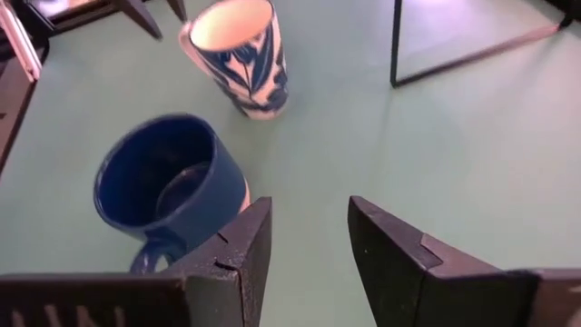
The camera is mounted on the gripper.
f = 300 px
[request] to reach the dark blue mug near (172, 193) do the jaws go right? (Y/N)
[reply] N.
[request] to reach the handle near (158, 249) do the jaws go right? (Y/N)
[reply] N.
[request] to reach the blue-flowered mug near (251, 71) do the jaws go right? (Y/N)
[reply] N.
[request] How far off is the dark blue mug near (172, 193) from whoever took this picture in millimetres?
[reply] Depth: 300 millimeters.
[request] Along the gripper's pointing direction, would the blue-flowered mug near (251, 71) lie beyond a 250 millimeters advance? (Y/N)
[reply] N.
